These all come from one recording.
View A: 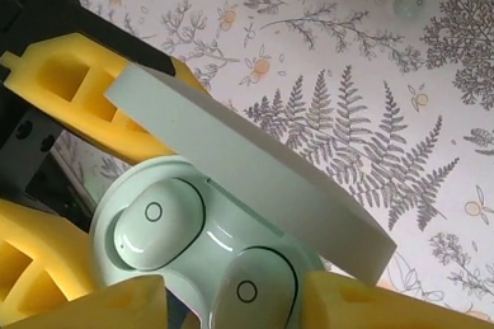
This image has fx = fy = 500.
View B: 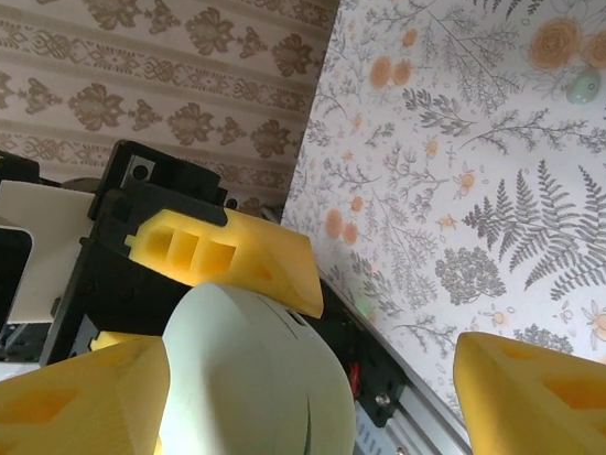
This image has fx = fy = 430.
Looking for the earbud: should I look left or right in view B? right
